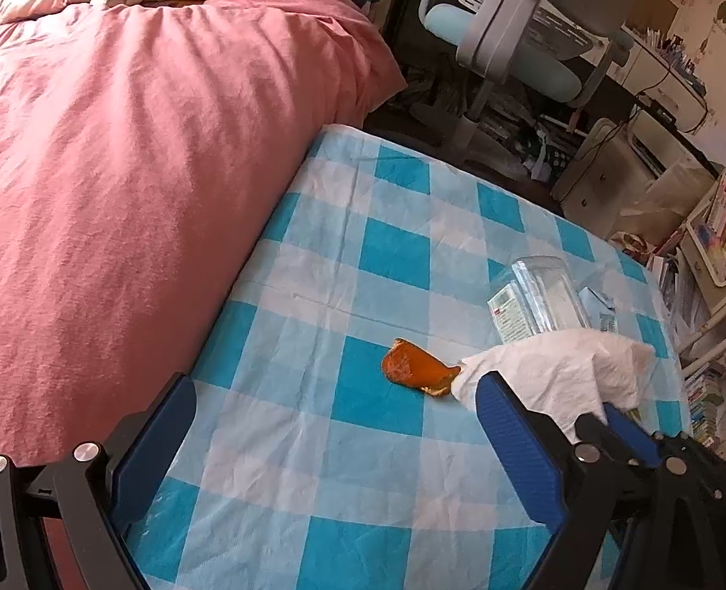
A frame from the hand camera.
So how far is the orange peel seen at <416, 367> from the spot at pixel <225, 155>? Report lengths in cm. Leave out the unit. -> 19.3
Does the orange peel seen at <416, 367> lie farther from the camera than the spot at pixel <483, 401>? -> yes
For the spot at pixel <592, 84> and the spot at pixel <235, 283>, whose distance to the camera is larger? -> spot at pixel <592, 84>
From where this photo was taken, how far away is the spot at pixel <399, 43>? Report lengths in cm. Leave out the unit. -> 124.9
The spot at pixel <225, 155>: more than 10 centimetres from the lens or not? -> yes
